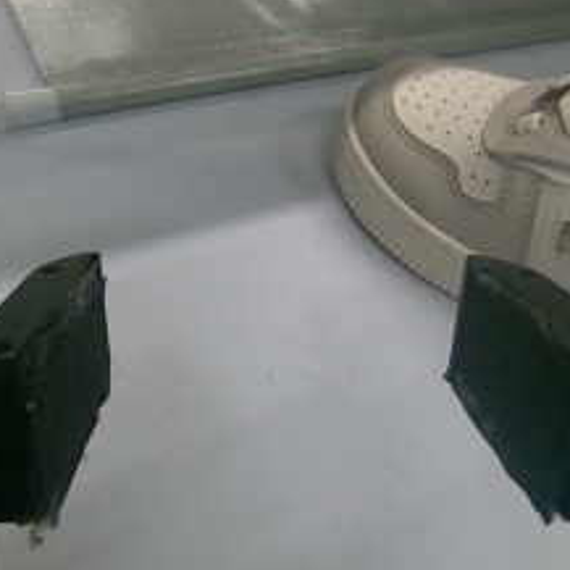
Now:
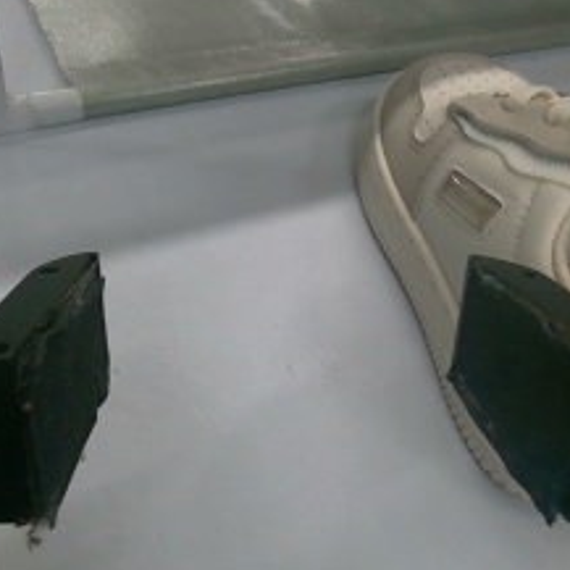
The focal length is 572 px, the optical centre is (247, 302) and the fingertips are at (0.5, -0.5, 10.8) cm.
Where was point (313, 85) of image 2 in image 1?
[301, 82]
